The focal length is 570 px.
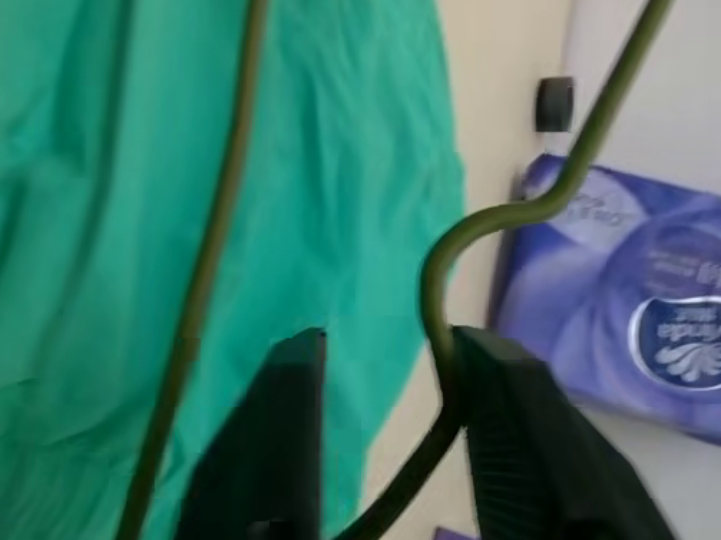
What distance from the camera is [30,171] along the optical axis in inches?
4.67

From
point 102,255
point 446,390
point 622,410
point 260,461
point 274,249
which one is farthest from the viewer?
point 622,410

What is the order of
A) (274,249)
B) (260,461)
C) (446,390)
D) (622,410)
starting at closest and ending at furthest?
(260,461) → (446,390) → (274,249) → (622,410)

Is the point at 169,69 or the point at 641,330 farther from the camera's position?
the point at 641,330

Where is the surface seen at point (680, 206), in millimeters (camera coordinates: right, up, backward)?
(333, 65, -611)

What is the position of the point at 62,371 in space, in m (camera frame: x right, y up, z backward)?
(-0.067, -0.023, -0.124)

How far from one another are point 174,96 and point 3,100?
0.136ft

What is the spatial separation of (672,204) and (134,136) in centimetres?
61.2

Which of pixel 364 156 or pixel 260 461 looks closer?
pixel 260 461

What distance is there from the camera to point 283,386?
0.249 feet

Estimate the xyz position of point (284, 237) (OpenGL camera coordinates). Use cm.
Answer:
(-2.8, 1.2, -21.2)

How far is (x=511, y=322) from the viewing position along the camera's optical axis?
57.0 centimetres

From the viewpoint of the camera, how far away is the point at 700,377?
1.895ft

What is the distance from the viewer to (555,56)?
2.506ft

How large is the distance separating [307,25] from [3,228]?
0.131 metres

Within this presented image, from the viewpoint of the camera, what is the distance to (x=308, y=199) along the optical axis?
0.221 m

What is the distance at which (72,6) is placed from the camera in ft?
0.411

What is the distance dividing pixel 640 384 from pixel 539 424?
56.8 cm

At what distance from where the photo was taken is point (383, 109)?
0.261 meters

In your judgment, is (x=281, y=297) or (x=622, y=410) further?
(x=622, y=410)

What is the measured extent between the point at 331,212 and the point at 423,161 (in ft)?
0.340

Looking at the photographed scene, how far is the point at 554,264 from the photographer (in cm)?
58.7

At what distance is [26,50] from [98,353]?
0.067 meters
